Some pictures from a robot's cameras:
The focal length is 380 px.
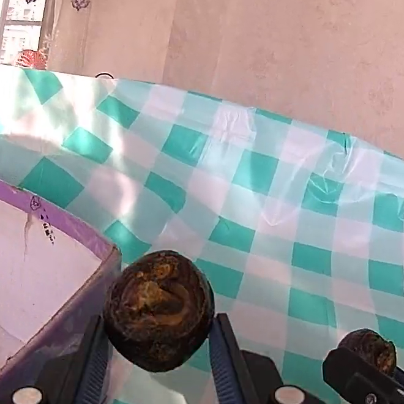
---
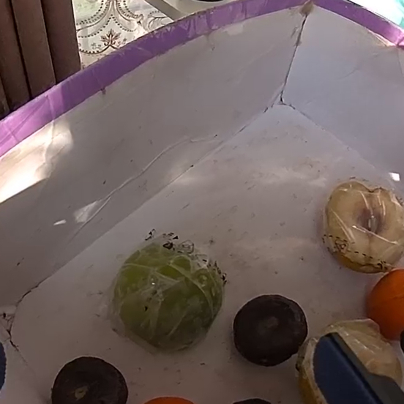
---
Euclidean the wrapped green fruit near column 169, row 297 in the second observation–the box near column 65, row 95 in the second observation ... 111 millimetres
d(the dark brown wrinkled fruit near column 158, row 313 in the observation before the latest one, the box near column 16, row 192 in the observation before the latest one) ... 174 millimetres
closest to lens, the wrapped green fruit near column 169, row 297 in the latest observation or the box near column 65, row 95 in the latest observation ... The box
